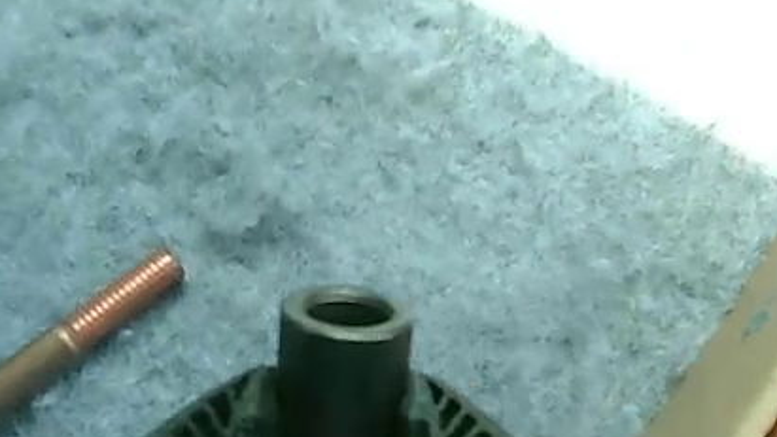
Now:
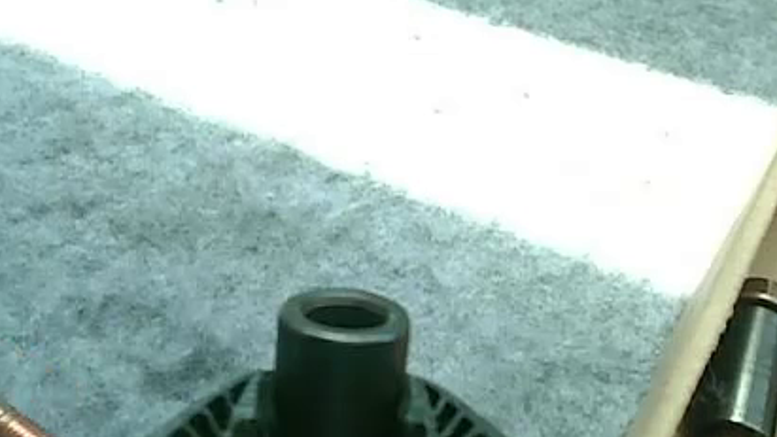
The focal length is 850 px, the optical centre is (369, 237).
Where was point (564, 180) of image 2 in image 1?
[684, 53]
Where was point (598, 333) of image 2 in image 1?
[690, 241]
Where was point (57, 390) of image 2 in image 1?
[115, 238]
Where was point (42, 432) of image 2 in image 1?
[102, 282]
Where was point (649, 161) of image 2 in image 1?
out of view
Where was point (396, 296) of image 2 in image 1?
[478, 174]
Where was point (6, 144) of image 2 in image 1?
out of view
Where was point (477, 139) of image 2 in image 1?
out of view
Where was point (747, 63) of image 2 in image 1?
out of view
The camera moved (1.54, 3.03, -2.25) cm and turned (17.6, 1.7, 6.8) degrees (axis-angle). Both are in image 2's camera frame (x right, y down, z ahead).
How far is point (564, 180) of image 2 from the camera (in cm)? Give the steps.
In image 1: (684, 53)
Lens distortion: small
Corrected for the turn = (684, 53) rotated by (-17.6, -1.7, -6.8) degrees = (640, 284)
Parallax in y = 284 − 180 = 104 px
Pixels from centre = 284 − 237 = 47 px
Depth = (focal length × move down − pixels from centre × move ahead) / parallax = (850 × 3.03 − 47 × (-2.25)) / 104 = (2575.5 − (-105.75)) / 104 = 2681.25 / 104 = 25.8 cm
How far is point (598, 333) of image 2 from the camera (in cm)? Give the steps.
In image 1: (690, 241)
Lens distortion: small
Corrected for the turn = (690, 241) rotated by (-17.6, -1.7, -6.8) degrees = (689, 470)
Parallax in y = 470 − 333 = 137 px
Pixels from centre = 470 − 237 = 233 px
Depth = (focal length × move down − pixels from centre × move ahead) / parallax = (850 × 3.03 − 233 × (-2.25)) / 137 = (2575.5 − (-524.25)) / 137 = 3099.75 / 137 = 22.6 cm
